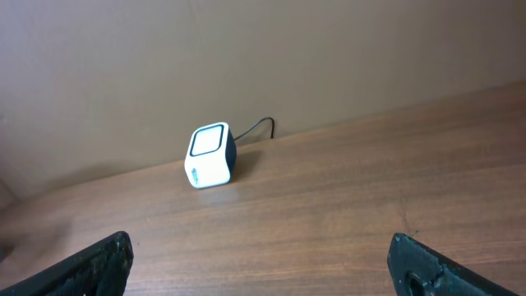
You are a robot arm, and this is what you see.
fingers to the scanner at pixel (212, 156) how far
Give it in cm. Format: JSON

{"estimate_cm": 43}

